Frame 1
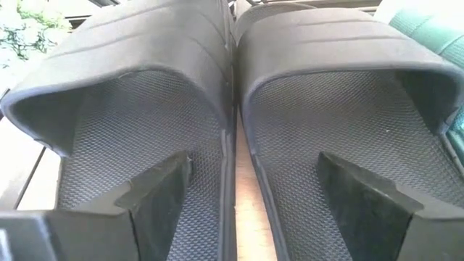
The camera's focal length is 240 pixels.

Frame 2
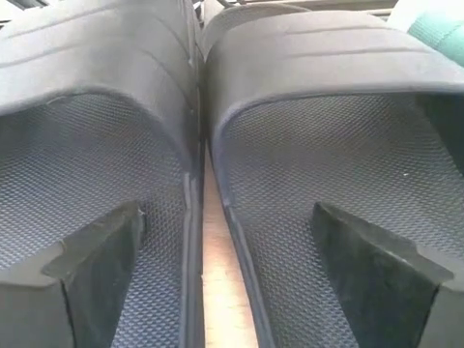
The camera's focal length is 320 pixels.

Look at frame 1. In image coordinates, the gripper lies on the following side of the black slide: left.
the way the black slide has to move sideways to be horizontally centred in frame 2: left.
